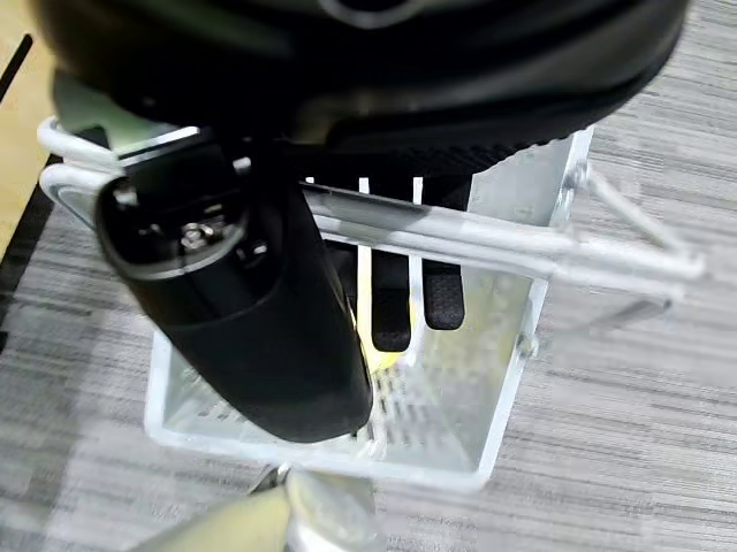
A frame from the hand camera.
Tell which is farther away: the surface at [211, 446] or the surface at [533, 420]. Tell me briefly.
Farther: the surface at [533, 420]
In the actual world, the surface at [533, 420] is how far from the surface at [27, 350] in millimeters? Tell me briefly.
868 mm or so.
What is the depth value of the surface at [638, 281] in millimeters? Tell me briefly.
Roughly 126 mm from the viewpoint.
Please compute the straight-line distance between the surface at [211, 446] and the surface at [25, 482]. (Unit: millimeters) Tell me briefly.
Around 531 mm, point to point.
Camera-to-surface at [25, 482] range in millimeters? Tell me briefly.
533 mm or so.
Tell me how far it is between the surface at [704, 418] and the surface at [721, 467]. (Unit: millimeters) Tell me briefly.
roughly 83 mm
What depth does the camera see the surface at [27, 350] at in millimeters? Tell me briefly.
584 mm, roughly.
